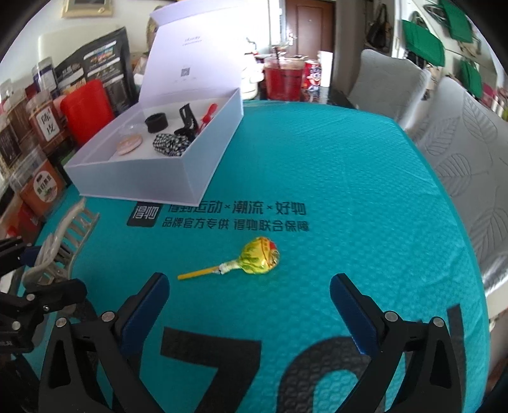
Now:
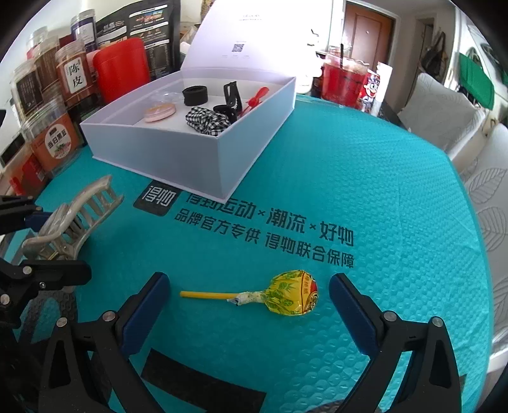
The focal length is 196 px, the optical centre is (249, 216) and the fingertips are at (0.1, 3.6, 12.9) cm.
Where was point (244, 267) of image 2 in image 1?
[221, 247]
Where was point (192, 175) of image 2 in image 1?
[168, 191]
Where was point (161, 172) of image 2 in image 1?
[143, 194]
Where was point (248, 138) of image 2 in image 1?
[207, 150]
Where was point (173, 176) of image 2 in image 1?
[153, 194]
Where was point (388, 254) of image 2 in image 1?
[340, 214]
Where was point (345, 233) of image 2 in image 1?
[297, 206]
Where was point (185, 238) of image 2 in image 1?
[172, 237]
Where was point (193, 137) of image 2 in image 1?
[162, 160]
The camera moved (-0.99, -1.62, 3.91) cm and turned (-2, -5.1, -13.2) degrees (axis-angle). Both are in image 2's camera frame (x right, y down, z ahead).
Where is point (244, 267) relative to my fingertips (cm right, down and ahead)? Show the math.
In image 1: (221, 247)
Lens distortion: small
Corrected for the turn = (221, 247) rotated by (2, 5.1, 13.2) degrees = (233, 235)
Disparity in y = 235 - 267 = -32 px
Pixels from centre = 235 - 216 = 19 px
Depth = (focal length × move down - pixels from centre × move ahead) / disparity = (196 × (-1.62) - 19 × 3.91) / (-32) = (-317.52 - 74.29) / (-32) = -391.81 / (-32) = 12.2 cm
Right of the camera = (x - centre x) × depth / focal length = (244 - 249) × 12.2 / 196 = -0.3 cm
Down from the camera = (y - centre y) × depth / focal length = (267 - 216) × 12.2 / 196 = 3.2 cm
From the fingertips = (right, down, depth) - fingertips = (-0.3, 3.2, 12.2) - (0.1, 3.6, 12.9) = (-0.4, -0.4, -0.7) cm
Would the fingertips close on that exact spot? yes
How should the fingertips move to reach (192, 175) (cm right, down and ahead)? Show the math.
In image 1: (168, 191)
Lens distortion: small
Corrected for the turn = (168, 191) rotated by (2, 5.1, 13.2) degrees = (195, 169)
Disparity in y = 169 - 175 = -6 px, too small to triangulate
Estimated depth ≈ 14.2 cm
Right of the camera ≈ -4.3 cm
Down from the camera ≈ -3.1 cm
From the fingertips = (right, down, depth) - fingertips = (-4.3, -3.1, 14.2) - (0.1, 3.6, 12.9) = (-4.4, -6.7, 1.3) cm
Would the fingertips close on that exact spot? no
